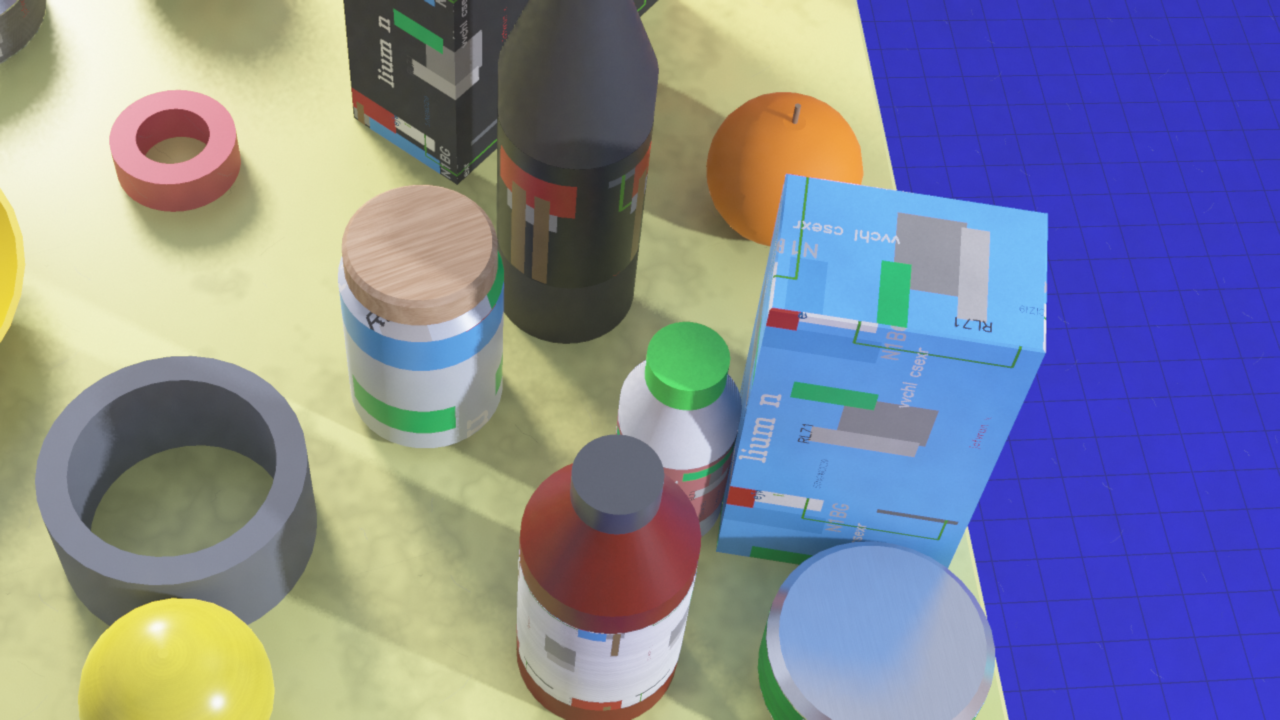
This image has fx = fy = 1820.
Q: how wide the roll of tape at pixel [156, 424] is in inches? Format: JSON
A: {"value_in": 3.9}
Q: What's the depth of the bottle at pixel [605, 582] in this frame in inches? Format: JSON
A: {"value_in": 23.5}
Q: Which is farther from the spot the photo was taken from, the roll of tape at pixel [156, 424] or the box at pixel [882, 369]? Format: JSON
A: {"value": "roll of tape"}
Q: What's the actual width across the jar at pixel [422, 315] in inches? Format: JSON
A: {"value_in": 2.4}
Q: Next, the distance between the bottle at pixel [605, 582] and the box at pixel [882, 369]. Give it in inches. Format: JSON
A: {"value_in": 4.6}
